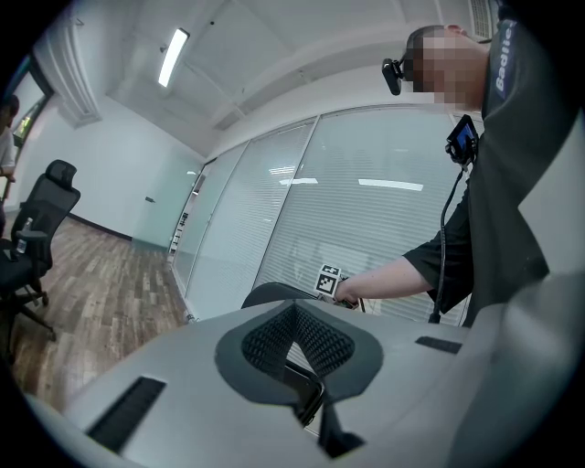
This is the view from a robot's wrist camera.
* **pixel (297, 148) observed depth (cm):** 113
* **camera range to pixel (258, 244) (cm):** 98
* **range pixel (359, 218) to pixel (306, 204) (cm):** 35
